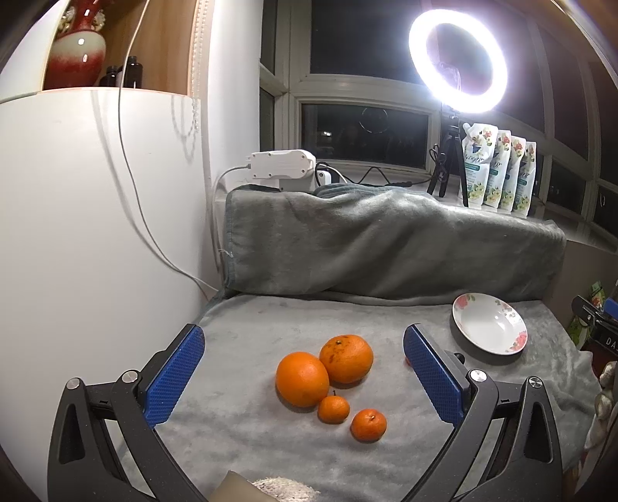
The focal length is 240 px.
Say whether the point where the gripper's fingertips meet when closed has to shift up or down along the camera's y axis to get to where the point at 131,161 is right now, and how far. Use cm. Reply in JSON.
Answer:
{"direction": "up", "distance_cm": 14.9}

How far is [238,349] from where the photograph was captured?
337 mm

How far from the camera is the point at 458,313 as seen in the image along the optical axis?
36.5cm

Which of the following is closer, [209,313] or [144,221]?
[144,221]

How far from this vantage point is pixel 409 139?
0.983 m

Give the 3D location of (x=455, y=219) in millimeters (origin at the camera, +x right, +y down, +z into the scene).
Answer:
(270, -65, 359)

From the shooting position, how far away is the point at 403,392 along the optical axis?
0.860ft

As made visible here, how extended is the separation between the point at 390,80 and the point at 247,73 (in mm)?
726

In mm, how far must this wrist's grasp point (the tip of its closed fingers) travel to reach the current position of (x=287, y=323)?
276

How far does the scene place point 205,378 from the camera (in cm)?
28.2

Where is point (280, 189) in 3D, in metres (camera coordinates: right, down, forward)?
(-0.045, -0.129, 0.439)

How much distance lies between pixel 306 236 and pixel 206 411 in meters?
0.316

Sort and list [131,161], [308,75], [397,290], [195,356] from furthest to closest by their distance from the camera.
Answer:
[308,75] → [397,290] → [131,161] → [195,356]

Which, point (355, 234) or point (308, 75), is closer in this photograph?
point (355, 234)

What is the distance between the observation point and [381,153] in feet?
3.433

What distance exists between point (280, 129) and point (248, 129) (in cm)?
49.4

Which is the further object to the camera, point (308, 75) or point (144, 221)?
point (308, 75)

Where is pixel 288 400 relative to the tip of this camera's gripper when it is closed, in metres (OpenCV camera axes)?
(-0.018, 0.135, 0.112)

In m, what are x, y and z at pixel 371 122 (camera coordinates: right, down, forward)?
(0.324, -0.645, 0.976)

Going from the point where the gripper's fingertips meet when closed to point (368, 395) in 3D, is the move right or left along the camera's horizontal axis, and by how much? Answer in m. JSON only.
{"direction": "right", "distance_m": 0.085}

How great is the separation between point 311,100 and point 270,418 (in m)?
1.152

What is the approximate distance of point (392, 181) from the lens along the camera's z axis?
103.6 centimetres

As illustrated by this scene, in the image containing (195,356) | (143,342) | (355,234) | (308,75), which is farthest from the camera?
(308,75)

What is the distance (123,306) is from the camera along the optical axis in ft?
0.717

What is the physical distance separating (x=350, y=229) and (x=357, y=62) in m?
0.959

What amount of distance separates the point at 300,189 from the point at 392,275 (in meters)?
0.236

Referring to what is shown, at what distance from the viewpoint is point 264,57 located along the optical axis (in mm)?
736
